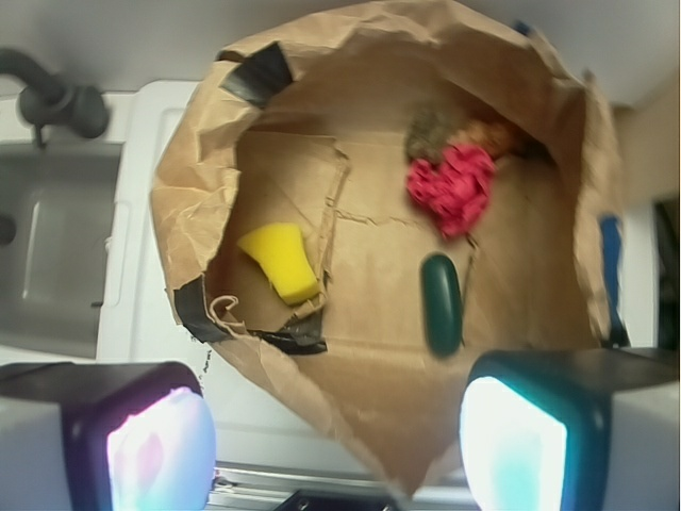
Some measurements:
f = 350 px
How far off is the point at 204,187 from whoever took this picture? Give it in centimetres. Roughly 16.6 centimetres.
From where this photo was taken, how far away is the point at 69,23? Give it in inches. Roughly 8.7 inches.
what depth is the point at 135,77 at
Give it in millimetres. Roughly 278 millimetres.
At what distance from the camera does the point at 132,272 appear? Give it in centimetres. Roughly 26.4 centimetres.
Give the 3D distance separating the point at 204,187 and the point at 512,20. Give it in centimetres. Roughly 21.9 centimetres.
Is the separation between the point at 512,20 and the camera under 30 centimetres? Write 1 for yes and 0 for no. 1
